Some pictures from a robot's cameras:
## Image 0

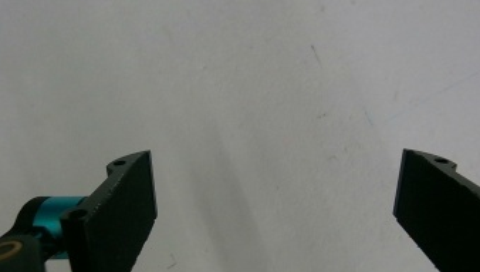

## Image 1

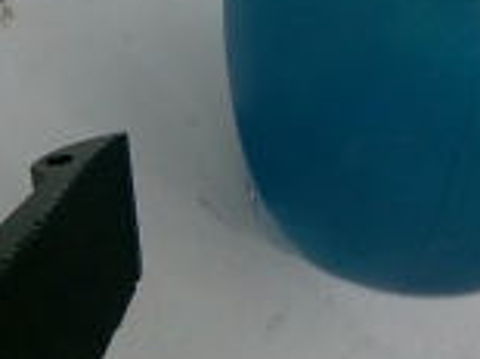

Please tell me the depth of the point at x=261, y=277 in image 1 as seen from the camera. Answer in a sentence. Its depth is about 0.223 meters.
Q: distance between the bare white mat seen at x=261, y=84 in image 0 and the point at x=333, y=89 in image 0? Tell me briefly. About 0.047 meters apart.
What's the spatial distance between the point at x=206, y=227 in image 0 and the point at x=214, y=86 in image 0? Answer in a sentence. I get 0.086 meters.
